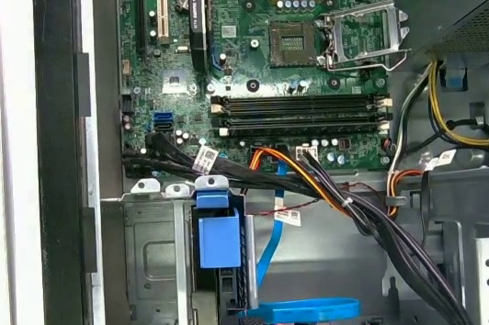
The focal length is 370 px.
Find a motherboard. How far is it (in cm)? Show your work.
Pixel: (230, 60)
Edge pixels: (120, 69), (387, 69)
Size in pixels = 387 - 120 = 267 px
Physical size ≈ 24.5 cm
Depth = focal length · physical size / size in pixels = 370 · 24.5 / 267 = 34.0 cm
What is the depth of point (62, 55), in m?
0.173
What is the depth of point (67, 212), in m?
0.171
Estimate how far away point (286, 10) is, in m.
0.335
